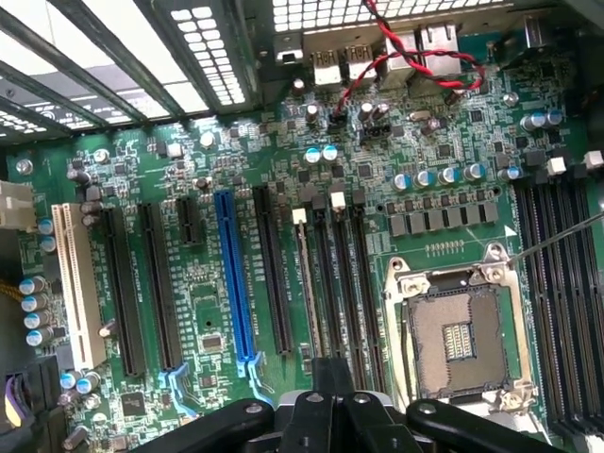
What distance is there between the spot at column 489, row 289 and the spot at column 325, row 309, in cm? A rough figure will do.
9 cm
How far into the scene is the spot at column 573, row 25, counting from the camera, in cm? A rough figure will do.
20 cm
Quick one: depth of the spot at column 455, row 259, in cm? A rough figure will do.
21 cm
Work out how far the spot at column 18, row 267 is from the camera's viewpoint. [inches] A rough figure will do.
8 in
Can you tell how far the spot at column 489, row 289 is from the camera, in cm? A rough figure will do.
20 cm
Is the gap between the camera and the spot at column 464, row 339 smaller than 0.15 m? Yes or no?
no
